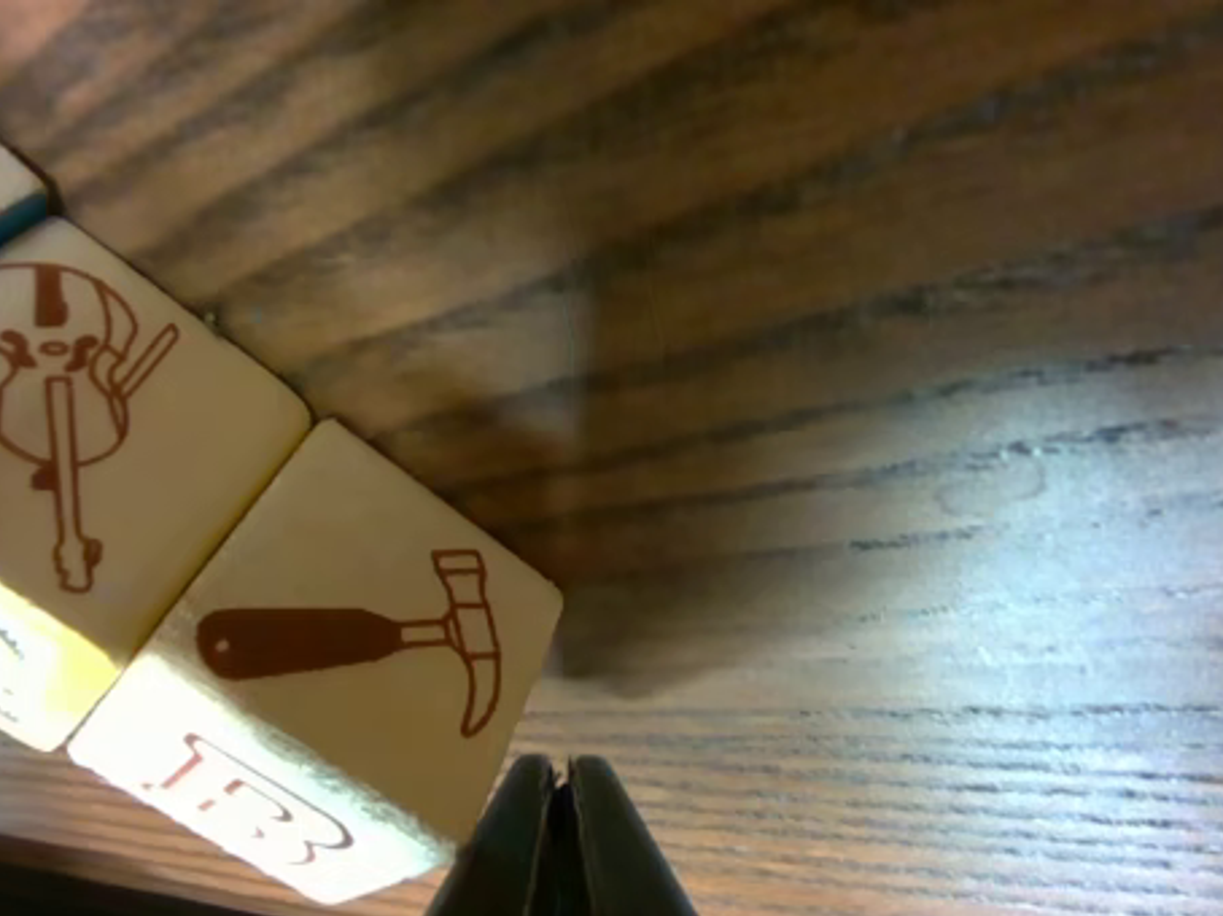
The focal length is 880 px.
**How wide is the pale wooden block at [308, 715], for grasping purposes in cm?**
3 centimeters

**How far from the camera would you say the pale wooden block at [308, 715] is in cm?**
7 centimeters

